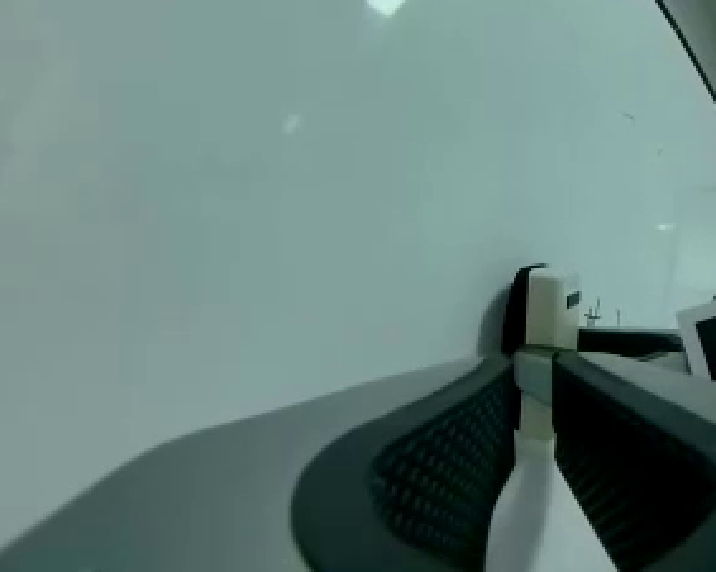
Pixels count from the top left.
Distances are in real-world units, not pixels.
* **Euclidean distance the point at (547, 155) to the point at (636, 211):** 153 mm
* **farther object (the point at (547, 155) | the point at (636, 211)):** the point at (636, 211)
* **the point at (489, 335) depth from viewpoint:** 258 mm
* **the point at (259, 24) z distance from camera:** 179 mm
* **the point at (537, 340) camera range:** 225 mm
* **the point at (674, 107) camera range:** 347 mm
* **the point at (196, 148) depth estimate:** 182 mm
